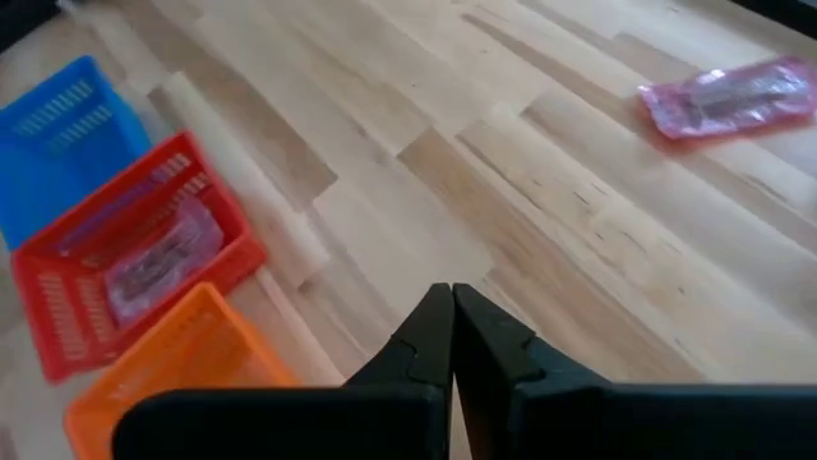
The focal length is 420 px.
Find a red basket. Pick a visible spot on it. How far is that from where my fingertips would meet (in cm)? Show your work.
Where the fingertips would meet: at (457, 302), depth ≈ 10.9 cm
Red basket: at (64, 260), depth ≈ 31.5 cm
Ahead = object depth - fingertip depth = 31.5 - 10.9 = 20.6 cm
Right of the fingertips ≈ -28.1 cm
Down from the fingertips ≈ 0.3 cm
Straight-line distance = √(ahead² + right² + down²) = √(20.6² + (-28.1)² + 0.3²) = 34.8 cm
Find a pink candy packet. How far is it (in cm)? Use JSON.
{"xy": [730, 101], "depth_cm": 29.1}
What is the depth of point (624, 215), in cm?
27.8
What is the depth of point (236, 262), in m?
0.28
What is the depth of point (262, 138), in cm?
36.5
